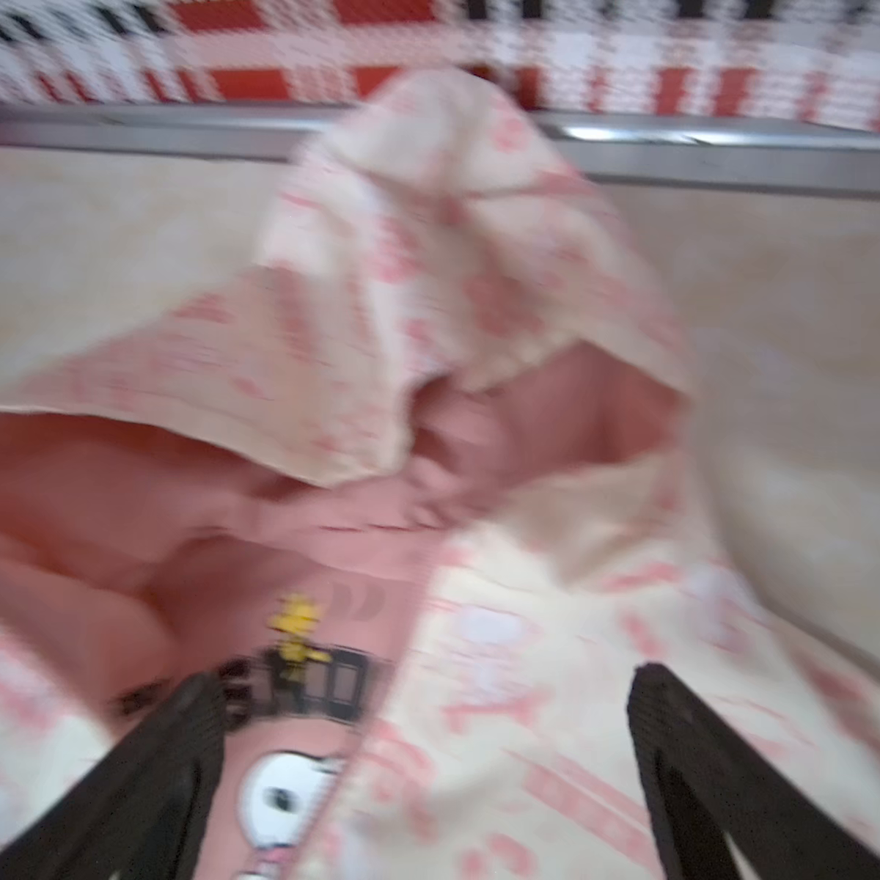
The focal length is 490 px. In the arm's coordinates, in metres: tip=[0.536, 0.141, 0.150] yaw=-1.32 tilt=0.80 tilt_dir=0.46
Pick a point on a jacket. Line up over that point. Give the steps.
Jacket: pixel (549, 686)
Spot straight below the gripper: (480, 659)
Error right in the picture ≈ 0.027 m
Error up in the picture ≈ -0.009 m
Picture right, in the arm's axes = (cos(yaw), sin(yaw)) = (cos(-1.32), sin(-1.32)) = (0.248, -0.969)
Picture up, in the arm's axes = (-sin(yaw), cos(yaw)) = (0.969, 0.248)
Move = error right * picture right + error up * picture up = 0.027 * (0.248, -0.969) + (-0.009) * (0.969, 0.248) = (-0.002, -0.028) m
Target = tip + move = (0.536, 0.141) + (-0.002, -0.028) = (0.534, 0.113) m
Length of the move = sqrt((-0.002)^2 + (-0.028)^2) = 0.028 m
Already lined up (within 0.02 m)? 0.028 >= 0.02, so no
